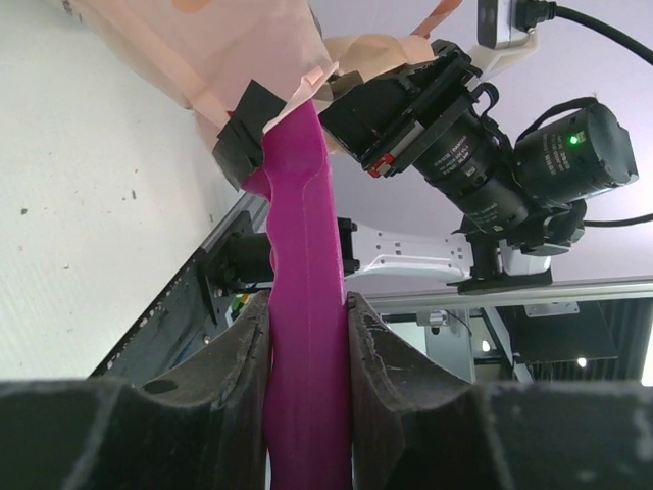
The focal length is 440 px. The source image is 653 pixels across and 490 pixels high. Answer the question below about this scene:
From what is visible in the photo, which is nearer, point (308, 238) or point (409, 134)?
point (308, 238)

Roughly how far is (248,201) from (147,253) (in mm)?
313

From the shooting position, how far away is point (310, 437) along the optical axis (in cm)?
10.1

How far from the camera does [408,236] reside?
1.845 ft

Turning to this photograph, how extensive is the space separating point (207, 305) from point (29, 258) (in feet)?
0.793

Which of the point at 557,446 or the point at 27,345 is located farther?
the point at 27,345

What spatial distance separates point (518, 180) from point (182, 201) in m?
0.306

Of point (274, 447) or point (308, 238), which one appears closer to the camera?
point (274, 447)

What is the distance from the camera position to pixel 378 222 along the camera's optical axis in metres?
0.857

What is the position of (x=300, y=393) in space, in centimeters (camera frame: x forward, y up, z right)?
(10.7, -3.6, -0.6)

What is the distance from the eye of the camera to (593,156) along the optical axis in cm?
27.2

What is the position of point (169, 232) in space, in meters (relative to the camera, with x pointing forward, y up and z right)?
(0.403, 0.012, -0.145)

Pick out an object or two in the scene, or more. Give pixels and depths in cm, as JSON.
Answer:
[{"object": "magenta scoop", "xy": [304, 307], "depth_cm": 12.1}]

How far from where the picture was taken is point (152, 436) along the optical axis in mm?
42

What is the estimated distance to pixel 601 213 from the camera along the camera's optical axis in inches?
32.28

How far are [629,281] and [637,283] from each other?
14 millimetres

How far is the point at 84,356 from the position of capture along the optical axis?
27.0 centimetres

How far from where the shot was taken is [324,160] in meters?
0.151
